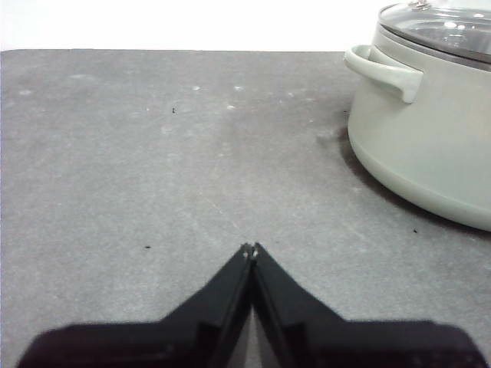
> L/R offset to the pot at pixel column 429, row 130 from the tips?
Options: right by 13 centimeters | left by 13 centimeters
right by 13 centimeters
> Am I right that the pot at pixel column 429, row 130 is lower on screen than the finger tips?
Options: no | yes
no
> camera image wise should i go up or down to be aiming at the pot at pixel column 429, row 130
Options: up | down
up
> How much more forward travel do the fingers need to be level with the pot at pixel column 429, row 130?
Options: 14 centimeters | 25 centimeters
14 centimeters
